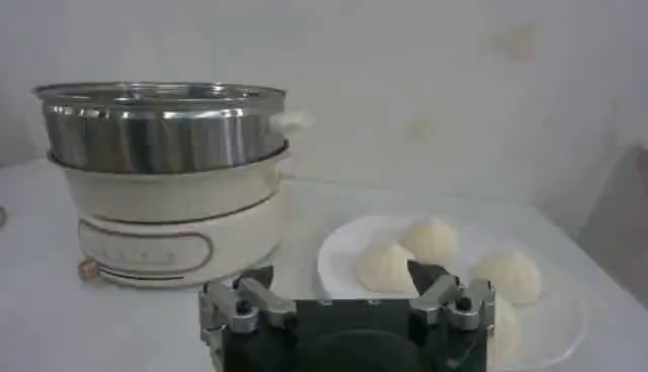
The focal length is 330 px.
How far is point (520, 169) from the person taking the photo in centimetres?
71.2

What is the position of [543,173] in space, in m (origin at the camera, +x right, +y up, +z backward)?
(0.470, 0.038, -0.708)

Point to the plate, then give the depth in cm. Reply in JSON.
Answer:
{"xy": [344, 253], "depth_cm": 44.5}

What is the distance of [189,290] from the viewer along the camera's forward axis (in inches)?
17.10

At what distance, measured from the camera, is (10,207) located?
79.6 centimetres

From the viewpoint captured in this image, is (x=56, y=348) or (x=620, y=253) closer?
(x=56, y=348)

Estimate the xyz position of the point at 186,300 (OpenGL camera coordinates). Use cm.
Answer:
(-17.6, -13.9, -41.5)

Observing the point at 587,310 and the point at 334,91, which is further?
the point at 334,91

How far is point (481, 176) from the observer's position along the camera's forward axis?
0.726 metres

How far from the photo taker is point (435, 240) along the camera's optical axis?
1.513 ft

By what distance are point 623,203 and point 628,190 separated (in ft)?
0.100

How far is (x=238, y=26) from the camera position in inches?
27.18

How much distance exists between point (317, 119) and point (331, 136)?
0.049 meters

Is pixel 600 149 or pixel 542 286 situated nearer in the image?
pixel 542 286

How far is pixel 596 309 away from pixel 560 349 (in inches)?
3.98

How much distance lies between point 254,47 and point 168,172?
467 millimetres

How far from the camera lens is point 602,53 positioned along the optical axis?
0.625 metres

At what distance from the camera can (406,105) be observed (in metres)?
0.699
